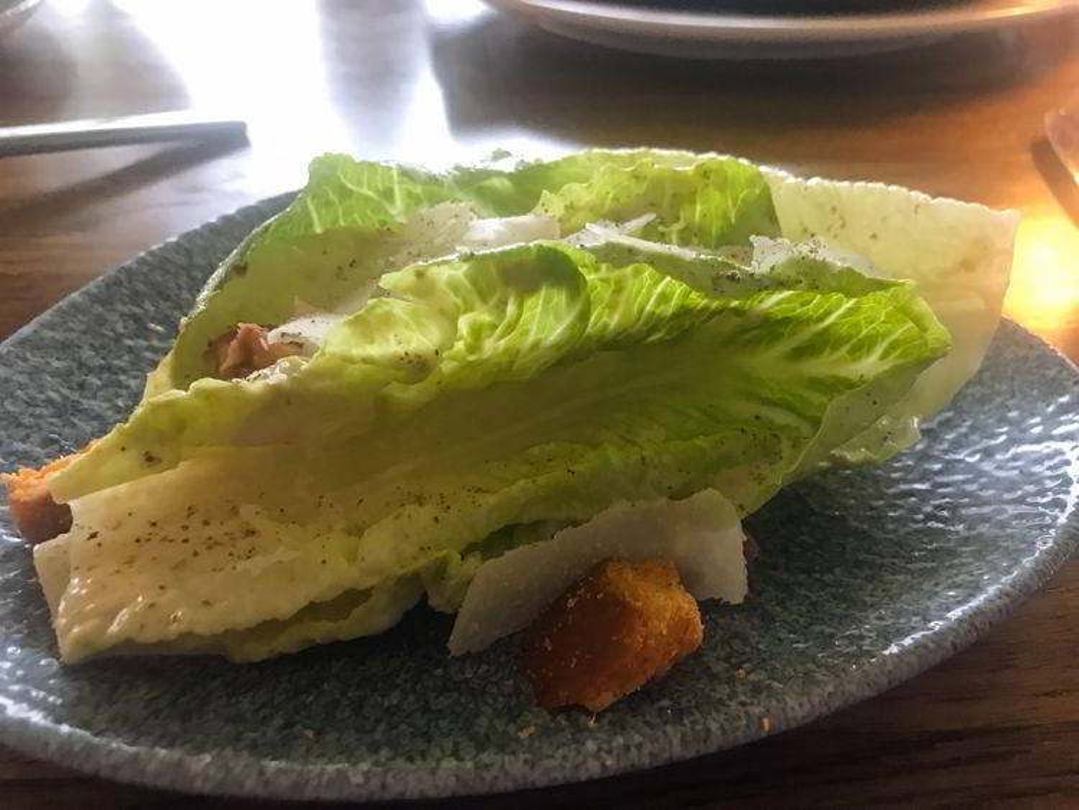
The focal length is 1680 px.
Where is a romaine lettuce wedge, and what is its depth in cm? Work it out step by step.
Position in the image: (511, 387)
Opposite edges: (36, 553), (1007, 222)
Size in the image = sqrt((1007 - 36)^2 + (553 - 222)^2) = 1026 px
Physical size: about 14.9 cm
Distance from the camera = focal length * physical size / size in the image = 1680 * 14.9 / 1026 = 24.4 cm
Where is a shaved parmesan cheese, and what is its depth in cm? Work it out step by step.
Position in the image: (604, 538)
Opposite edges: (461, 607), (740, 524)
Size in the image = sqrt((740 - 461)^2 + (607 - 524)^2) = 291 px
Physical size: about 4.1 cm
Distance from the camera = focal length * physical size / size in the image = 1680 * 4.1 / 291 = 23.7 cm
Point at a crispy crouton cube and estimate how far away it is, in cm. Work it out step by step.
Position in the image: (610, 635)
Opposite edges: (533, 681), (685, 590)
Size in the image = sqrt((685 - 533)^2 + (681 - 590)^2) = 177 px
Physical size: about 2.4 cm
Distance from the camera = focal length * physical size / size in the image = 1680 * 2.4 / 177 = 22.8 cm
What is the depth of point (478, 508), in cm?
23.8
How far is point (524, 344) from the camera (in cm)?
23.3
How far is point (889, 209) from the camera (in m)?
0.293
